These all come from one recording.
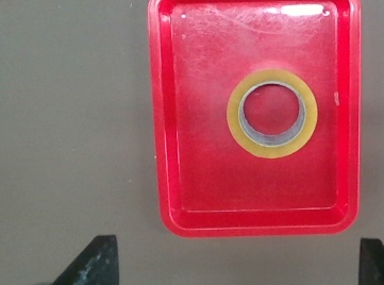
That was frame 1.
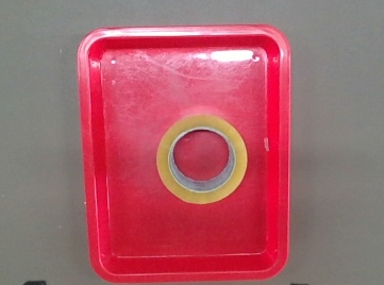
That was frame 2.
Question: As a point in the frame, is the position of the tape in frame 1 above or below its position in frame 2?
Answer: above

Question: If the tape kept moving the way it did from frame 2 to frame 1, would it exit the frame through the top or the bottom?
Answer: the top

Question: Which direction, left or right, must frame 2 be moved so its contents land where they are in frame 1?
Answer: right

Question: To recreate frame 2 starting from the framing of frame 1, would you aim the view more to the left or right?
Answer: right

